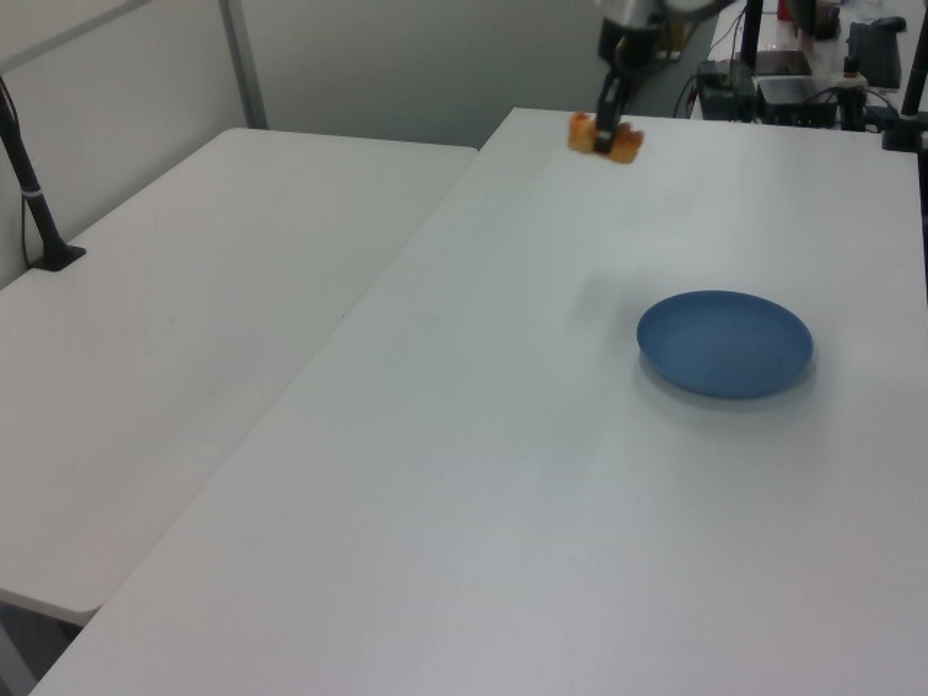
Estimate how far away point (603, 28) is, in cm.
111.8
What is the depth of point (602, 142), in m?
1.210
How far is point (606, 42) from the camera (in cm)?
111.8
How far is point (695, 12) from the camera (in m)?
0.952
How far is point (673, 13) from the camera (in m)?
0.968
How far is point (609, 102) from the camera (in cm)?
113.0
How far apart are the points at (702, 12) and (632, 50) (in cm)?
16.3
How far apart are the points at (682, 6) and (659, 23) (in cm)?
14.1
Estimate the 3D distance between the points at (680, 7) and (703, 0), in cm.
2.6
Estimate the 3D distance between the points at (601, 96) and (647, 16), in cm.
10.9
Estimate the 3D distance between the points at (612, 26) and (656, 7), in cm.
6.2
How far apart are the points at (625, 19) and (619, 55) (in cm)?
4.9
